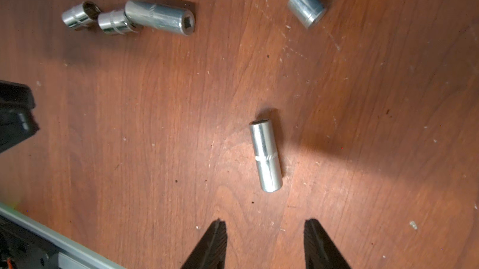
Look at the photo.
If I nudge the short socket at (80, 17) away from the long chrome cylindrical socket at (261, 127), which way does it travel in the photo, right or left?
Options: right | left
left
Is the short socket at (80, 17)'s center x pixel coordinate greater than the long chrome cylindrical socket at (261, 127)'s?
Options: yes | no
no
